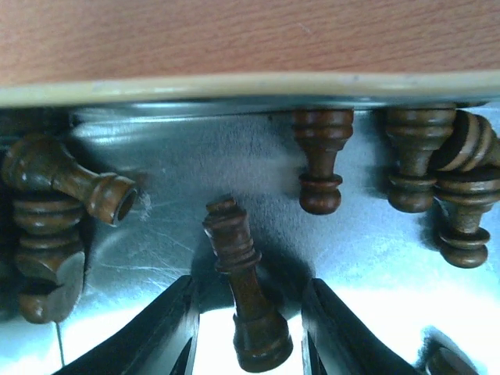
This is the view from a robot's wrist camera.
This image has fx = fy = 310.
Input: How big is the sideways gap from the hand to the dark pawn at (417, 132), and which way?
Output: Right 39 millimeters.
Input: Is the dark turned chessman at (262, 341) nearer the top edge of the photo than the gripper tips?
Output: No.
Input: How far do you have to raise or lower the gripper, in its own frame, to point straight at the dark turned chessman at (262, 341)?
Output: Down 6 millimeters.
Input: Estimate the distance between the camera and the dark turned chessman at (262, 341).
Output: 86 millimeters.
